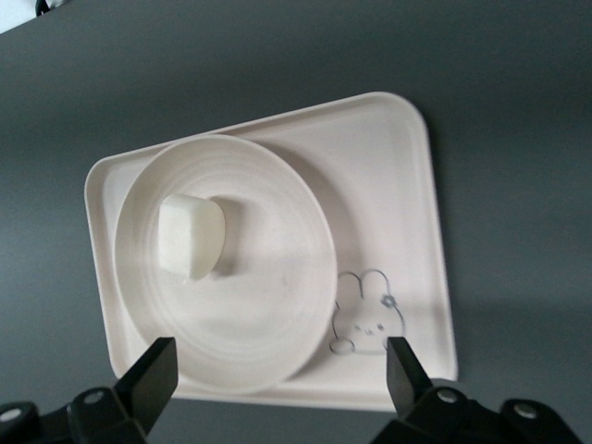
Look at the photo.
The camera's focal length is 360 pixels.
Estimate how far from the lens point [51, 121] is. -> 35.5 cm
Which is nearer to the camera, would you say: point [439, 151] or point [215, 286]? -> Point [439, 151]
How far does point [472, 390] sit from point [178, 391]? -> 24.2 cm
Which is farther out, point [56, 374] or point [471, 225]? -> Point [56, 374]
